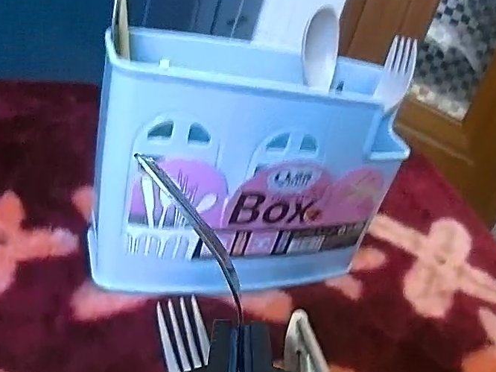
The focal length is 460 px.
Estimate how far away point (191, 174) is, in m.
0.229
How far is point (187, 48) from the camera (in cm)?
24.9
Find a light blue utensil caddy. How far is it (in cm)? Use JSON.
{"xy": [247, 181], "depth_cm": 23.9}
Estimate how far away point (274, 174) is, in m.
0.237
